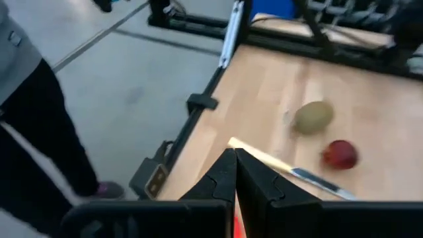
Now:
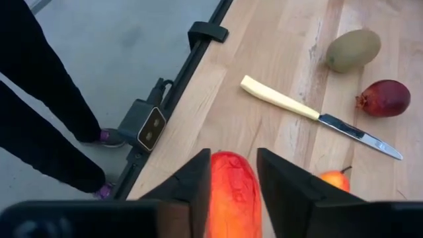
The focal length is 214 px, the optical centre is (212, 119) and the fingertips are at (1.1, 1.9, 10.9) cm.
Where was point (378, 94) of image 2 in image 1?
[334, 151]
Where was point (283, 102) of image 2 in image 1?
[262, 158]
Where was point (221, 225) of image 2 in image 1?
out of view
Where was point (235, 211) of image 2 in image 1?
out of view
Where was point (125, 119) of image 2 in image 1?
[135, 174]
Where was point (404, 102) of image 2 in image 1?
[355, 158]
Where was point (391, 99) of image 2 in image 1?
[344, 156]
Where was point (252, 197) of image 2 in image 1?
out of view
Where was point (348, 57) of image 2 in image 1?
[310, 123]
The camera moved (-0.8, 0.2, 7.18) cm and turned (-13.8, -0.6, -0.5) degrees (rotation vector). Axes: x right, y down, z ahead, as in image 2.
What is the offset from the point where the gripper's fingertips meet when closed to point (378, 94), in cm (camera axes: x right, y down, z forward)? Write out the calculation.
Match in image 1: (334, 151)
Lens distortion: small
Without the rotation = (334, 151) rotated by (13.8, 0.6, 0.5) degrees = (336, 100)
Disparity in x = 336 − 378 = -42 px
Pixels from centre = 336 − 212 = 124 px
Depth = (focal length × move right − pixels from centre × move ahead) / disparity = (214 × (-0.8) − 124 × 7.18) / (-42) = (-171.2 − 890.32) / (-42) = -1061.52 / (-42) = 25.3 cm
Right of the camera ≈ 20.0 cm
Down from the camera ≈ -3.1 cm
Offset = (right, down, depth) − fingertips = (20.0, -3.1, 25.3) − (1.1, 1.9, 10.9) = (18.9, -5.0, 14.4) cm
Between the fingers? no
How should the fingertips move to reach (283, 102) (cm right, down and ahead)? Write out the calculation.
Match in image 1: (262, 158)
Lens distortion: small
Without the rotation = (262, 158) rotated by (13.8, 0.6, 0.5) degrees = (264, 106)
Disparity in x = 264 − 283 = -19 px
Pixels from centre = 264 − 212 = 52 px
Depth = (focal length × move right − pixels from centre × move ahead) / disparity = (214 × (-0.8) − 52 × 7.18) / (-19) = (-171.2 − 373.36) / (-19) = -544.56 / (-19) = 28.7 cm
Right of the camera = (x − centre x) × depth / focal length = (283 − 212) × 28.7 / 214 = 9.5 cm
Down from the camera = (y − centre y) × depth / focal length = (102 − 119) × 28.7 / 214 = -2.3 cm
Offset = (right, down, depth) − fingertips = (9.5, -2.3, 28.7) − (1.1, 1.9, 10.9) = (8.4, -4.2, 17.8) cm
Between the fingers? no
